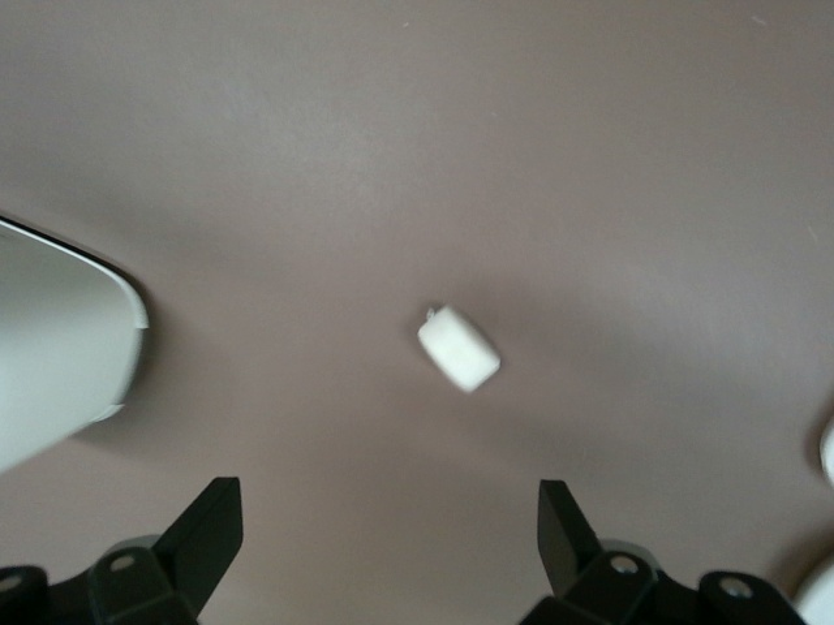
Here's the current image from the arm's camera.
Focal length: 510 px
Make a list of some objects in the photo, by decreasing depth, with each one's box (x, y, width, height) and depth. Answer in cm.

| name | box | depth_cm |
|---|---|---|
| small white object | [418, 306, 82, 86] | 37.6 |
| white plastic container | [0, 219, 147, 252] | 32.5 |

